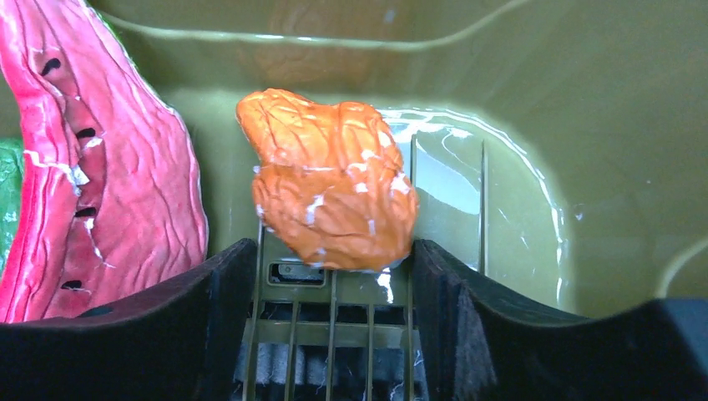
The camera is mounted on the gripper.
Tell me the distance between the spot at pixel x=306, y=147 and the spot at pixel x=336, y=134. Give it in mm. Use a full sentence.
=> The distance of the spot at pixel x=306, y=147 from the spot at pixel x=336, y=134 is about 11mm.
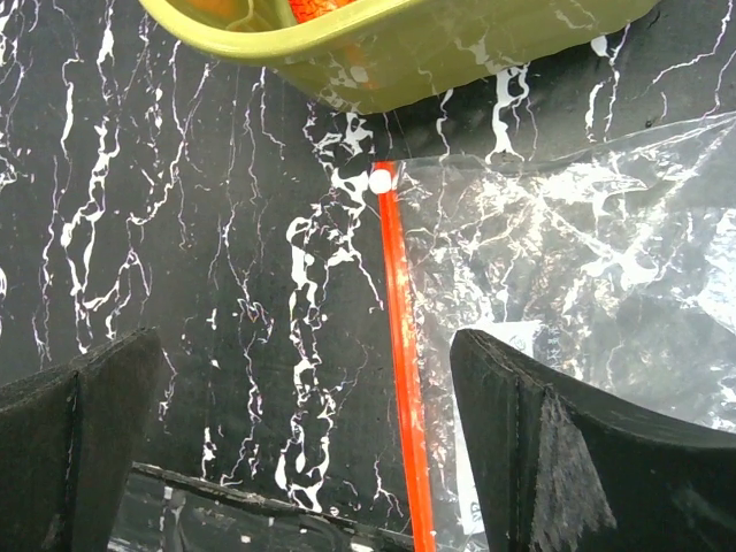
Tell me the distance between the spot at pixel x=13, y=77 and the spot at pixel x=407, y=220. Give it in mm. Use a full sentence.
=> The distance of the spot at pixel x=13, y=77 from the spot at pixel x=407, y=220 is about 381mm.
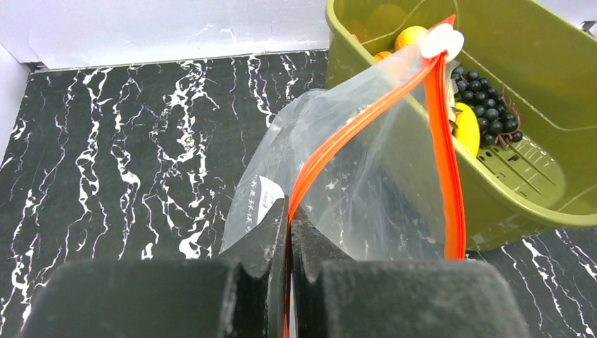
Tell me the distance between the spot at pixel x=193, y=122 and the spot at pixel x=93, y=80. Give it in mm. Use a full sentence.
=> The distance of the spot at pixel x=193, y=122 from the spot at pixel x=93, y=80 is about 200mm.
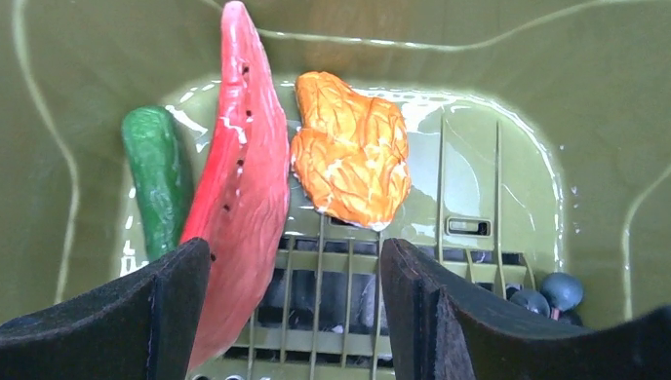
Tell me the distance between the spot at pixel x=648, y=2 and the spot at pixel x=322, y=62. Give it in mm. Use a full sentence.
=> The distance of the spot at pixel x=648, y=2 from the spot at pixel x=322, y=62 is about 133mm.
